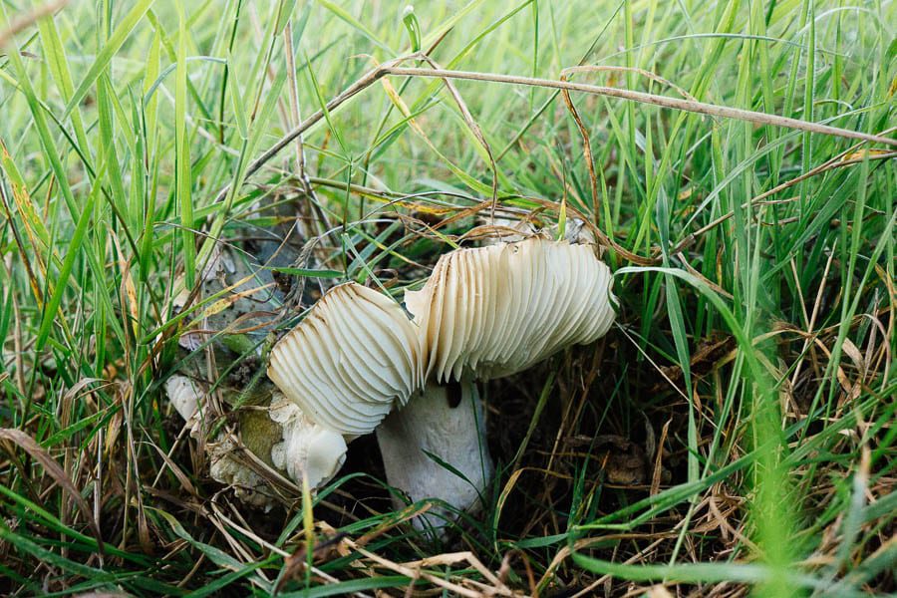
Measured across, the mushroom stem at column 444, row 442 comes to three centimetres.
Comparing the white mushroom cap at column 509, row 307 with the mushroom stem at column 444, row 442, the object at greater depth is the mushroom stem.
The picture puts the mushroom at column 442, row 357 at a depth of twenty-four centimetres.
